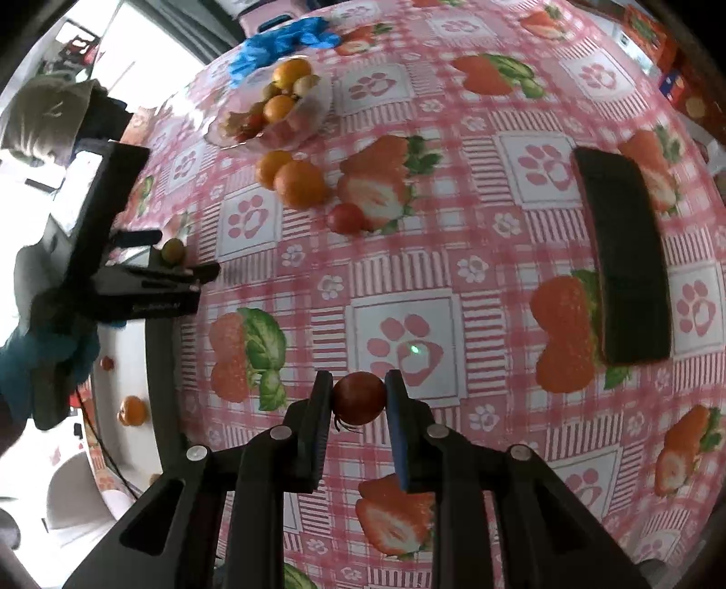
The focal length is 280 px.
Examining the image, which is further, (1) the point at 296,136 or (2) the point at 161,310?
(1) the point at 296,136

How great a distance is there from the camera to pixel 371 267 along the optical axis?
0.199 metres

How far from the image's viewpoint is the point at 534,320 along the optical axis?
0.160 metres

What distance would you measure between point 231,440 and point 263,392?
68mm

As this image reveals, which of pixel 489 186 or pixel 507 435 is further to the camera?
pixel 489 186

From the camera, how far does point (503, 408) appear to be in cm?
15.9

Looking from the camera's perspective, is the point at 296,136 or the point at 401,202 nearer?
the point at 401,202

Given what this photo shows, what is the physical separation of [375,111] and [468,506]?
28.7 centimetres

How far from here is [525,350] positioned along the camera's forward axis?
160mm

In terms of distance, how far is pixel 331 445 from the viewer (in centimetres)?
19.2

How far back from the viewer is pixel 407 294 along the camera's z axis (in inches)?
7.44

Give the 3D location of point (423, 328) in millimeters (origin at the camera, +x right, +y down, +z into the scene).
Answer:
(44, 13, 183)

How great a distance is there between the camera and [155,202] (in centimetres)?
31.8

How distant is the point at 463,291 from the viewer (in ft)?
0.582

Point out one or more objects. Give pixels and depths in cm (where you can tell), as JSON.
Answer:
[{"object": "loose tomato", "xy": [345, 218], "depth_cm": 20.4}, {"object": "tray", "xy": [159, 384], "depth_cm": 24.8}, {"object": "black rectangular block", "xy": [629, 258]}, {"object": "bowl", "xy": [312, 118], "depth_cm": 22.1}, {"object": "blue glove", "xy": [281, 42]}, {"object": "tiny red fruit", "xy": [106, 362]}]

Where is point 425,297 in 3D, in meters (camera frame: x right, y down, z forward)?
(0.046, -0.008, 0.185)

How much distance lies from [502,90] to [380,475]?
35.5cm

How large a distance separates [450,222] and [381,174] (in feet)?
0.227
